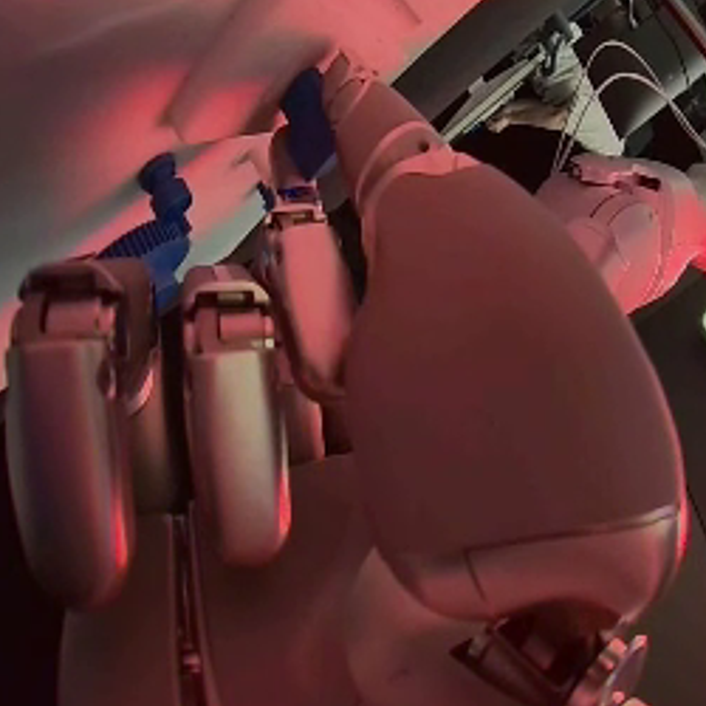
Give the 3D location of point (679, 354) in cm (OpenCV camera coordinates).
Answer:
(183.0, 12.6, 171.2)

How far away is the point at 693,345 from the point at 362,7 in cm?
249.6

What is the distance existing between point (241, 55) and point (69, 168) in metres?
0.051

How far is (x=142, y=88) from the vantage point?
0.075 metres

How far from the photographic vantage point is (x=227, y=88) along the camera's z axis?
90 mm

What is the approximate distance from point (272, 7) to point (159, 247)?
101 millimetres

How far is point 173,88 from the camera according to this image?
0.083 meters

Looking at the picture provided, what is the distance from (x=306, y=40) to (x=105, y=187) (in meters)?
0.072

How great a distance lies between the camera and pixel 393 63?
17.0cm

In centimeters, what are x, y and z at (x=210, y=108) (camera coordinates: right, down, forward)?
(-4.1, -5.2, 9.3)

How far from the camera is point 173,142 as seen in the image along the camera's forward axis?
0.355 feet

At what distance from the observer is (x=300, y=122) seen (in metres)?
0.113

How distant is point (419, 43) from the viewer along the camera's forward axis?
0.563ft

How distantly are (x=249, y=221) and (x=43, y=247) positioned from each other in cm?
18.8

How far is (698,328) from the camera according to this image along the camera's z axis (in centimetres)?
171.2

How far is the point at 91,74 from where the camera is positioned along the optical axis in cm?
5.8

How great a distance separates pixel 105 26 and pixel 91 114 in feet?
0.076

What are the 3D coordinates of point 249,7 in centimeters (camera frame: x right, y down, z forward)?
(-2.6, -6.4, 7.2)
